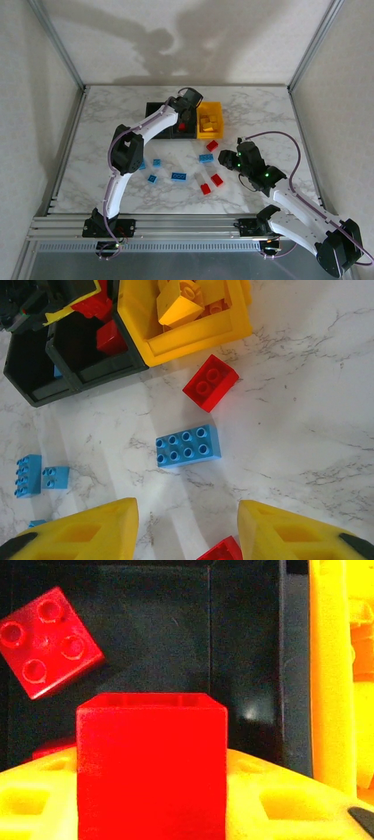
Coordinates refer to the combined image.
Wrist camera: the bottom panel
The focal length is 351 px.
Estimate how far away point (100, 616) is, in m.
0.170
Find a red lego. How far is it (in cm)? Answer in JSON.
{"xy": [152, 751], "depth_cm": 6.8}
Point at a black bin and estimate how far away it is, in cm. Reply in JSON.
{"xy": [295, 626], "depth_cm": 10.0}
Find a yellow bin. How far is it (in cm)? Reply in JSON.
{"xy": [328, 670], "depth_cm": 10.0}
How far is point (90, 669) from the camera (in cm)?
14.7
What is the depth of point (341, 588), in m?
0.102
